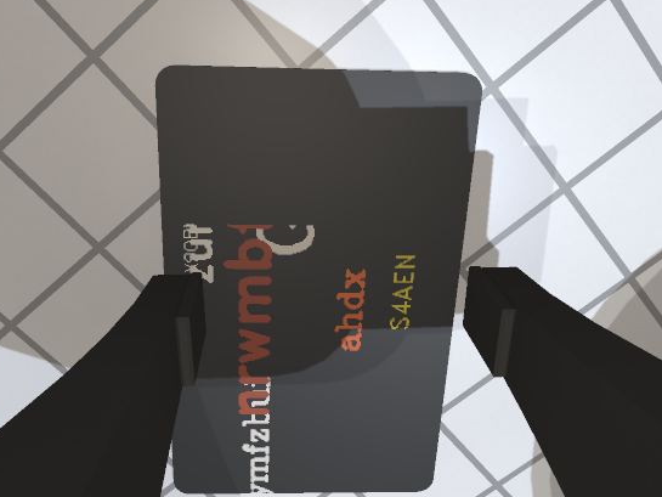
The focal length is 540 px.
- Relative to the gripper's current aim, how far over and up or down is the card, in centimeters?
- left 0.4 cm / up 0.4 cm
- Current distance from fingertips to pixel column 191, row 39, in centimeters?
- 5.1 cm
